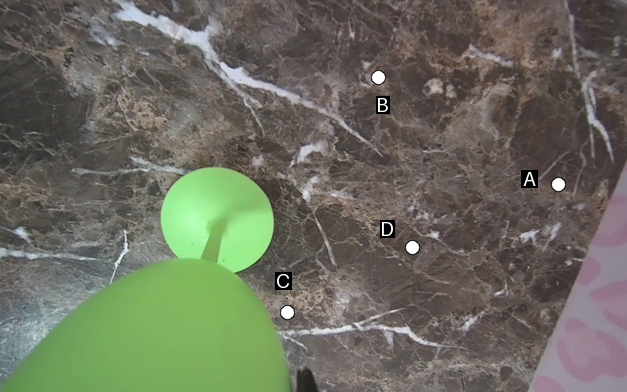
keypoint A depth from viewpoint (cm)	28.0
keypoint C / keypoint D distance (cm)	11.8
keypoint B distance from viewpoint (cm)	22.5
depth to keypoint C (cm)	23.1
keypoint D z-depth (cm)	25.1
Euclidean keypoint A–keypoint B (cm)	19.5
